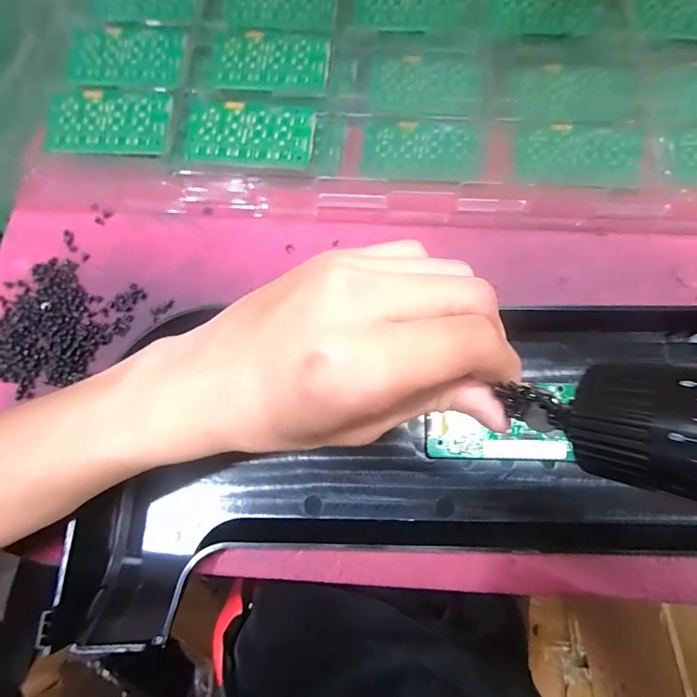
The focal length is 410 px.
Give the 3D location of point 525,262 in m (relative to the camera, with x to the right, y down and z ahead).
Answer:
(0.130, -0.063, 0.293)

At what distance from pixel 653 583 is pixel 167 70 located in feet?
1.60

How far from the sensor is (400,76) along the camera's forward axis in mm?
336

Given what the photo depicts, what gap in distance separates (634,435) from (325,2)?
1.328 feet

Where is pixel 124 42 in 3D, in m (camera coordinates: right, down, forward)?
(-0.176, -0.242, 0.328)

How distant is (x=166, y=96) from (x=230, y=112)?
2.04 inches

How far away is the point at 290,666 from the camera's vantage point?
0.36 m

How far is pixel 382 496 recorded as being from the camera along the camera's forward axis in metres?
0.26

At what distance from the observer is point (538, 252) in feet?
0.97

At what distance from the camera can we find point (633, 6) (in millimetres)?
329

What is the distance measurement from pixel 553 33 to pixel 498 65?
0.05 metres

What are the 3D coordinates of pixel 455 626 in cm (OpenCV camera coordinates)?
(10.4, 26.9, 38.8)

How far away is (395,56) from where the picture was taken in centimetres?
33.8

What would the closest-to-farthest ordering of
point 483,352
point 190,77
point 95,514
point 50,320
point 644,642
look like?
point 483,352
point 95,514
point 50,320
point 190,77
point 644,642

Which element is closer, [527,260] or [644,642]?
[527,260]

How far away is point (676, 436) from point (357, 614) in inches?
14.78

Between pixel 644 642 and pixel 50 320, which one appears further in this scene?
pixel 644 642

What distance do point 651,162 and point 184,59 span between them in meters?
0.37

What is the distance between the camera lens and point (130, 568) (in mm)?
242

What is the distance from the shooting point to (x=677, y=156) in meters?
0.30

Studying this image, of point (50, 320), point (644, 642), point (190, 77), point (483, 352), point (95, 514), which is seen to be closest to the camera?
point (483, 352)

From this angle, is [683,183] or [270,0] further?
[270,0]

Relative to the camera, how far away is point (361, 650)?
365 millimetres
